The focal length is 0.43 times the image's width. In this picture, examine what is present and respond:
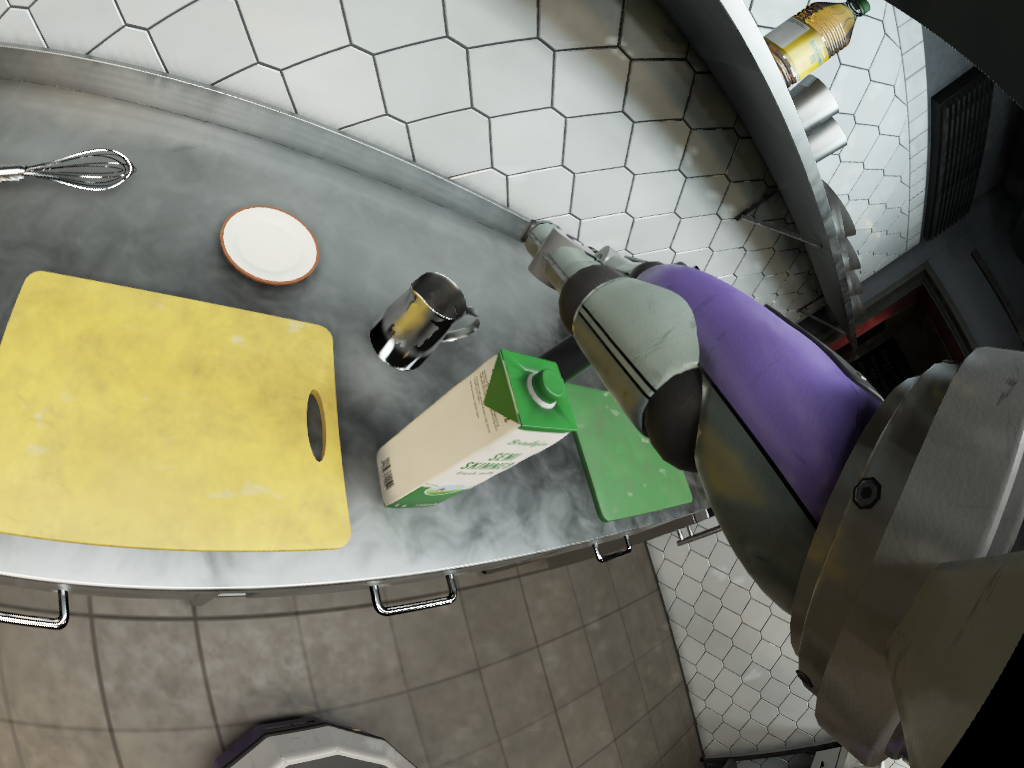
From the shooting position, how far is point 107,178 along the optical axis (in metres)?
0.343

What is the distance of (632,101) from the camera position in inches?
27.46

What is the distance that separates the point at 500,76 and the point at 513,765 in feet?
6.402

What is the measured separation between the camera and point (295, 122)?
56.3 cm

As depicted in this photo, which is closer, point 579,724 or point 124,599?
point 124,599

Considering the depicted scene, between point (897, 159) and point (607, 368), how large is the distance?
5.359ft

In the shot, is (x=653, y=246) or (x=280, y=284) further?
(x=653, y=246)

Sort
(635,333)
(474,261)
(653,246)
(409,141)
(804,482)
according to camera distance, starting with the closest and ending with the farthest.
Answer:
(804,482)
(635,333)
(409,141)
(474,261)
(653,246)

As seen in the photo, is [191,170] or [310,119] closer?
[191,170]

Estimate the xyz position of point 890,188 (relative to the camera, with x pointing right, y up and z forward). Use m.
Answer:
(1.330, 0.687, 1.026)

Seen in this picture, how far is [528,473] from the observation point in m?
0.626

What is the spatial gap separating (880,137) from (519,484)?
1.383m

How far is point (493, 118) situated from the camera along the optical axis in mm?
685

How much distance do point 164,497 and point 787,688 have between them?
259.0 cm

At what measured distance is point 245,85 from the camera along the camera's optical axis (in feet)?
1.582

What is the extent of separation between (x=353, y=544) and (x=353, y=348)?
240 millimetres

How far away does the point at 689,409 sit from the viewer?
77 millimetres

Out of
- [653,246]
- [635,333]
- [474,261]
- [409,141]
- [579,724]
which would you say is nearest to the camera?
[635,333]

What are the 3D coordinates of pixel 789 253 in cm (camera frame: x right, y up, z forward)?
(98.3, 46.2, 129.5)

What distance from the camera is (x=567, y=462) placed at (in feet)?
2.299

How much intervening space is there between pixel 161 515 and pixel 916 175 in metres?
2.064

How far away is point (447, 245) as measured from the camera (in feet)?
2.528

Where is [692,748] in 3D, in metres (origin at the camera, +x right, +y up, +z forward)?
(1.015, -2.050, 1.721)
